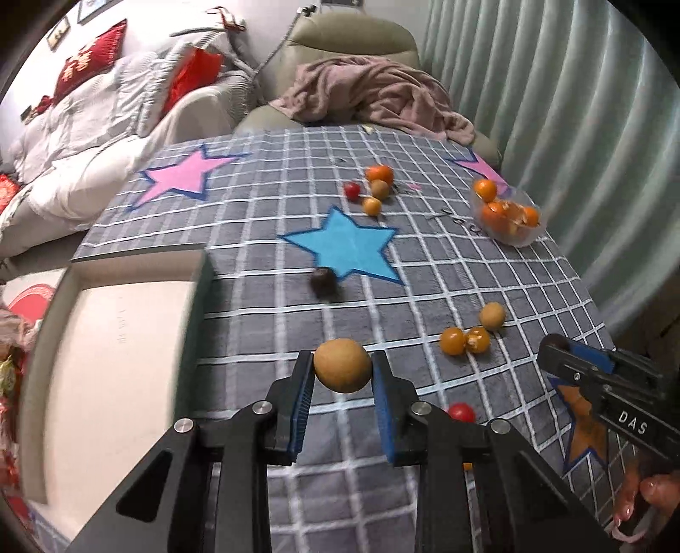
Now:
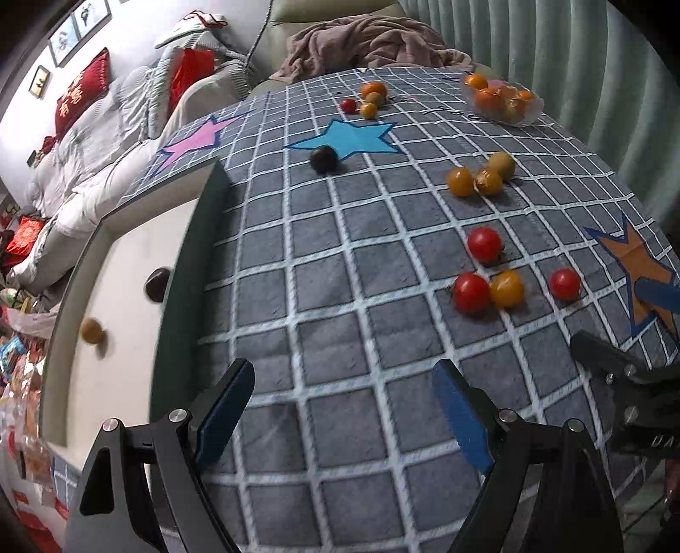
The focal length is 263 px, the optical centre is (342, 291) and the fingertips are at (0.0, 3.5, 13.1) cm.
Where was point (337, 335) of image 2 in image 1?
[329, 488]
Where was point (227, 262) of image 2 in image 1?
[216, 395]
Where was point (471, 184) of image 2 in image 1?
[461, 343]
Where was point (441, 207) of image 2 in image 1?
[430, 365]
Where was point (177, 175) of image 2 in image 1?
[158, 247]
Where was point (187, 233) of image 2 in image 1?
[177, 360]
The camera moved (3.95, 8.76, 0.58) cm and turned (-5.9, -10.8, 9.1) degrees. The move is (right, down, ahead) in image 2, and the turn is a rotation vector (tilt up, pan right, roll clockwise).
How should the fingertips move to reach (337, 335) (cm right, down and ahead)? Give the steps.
Match in image 1: (329, 488)
Lens distortion: too large to triangulate
Depth ≈ 13.8 cm
Right of the camera = (x - centre x) × depth / focal length = (337 - 342) × 13.8 / 263 = -0.3 cm
Down from the camera = (y - centre y) × depth / focal length = (335 - 291) × 13.8 / 263 = 2.3 cm
From the fingertips = (right, down, depth) - fingertips = (-0.3, 2.3, 13.8) - (0.0, 3.5, 13.1) = (-0.3, -1.2, 0.7) cm
Between the fingers? maybe
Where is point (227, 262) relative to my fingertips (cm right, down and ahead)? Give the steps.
Match in image 1: (216, 395)
Lens distortion: too large to triangulate
Depth ≈ 18.1 cm
Right of the camera ≈ -8.6 cm
Down from the camera ≈ -2.1 cm
From the fingertips = (right, down, depth) - fingertips = (-8.6, -2.1, 18.1) - (0.0, 3.5, 13.1) = (-8.6, -5.6, 5.0) cm
Between the fingers? no
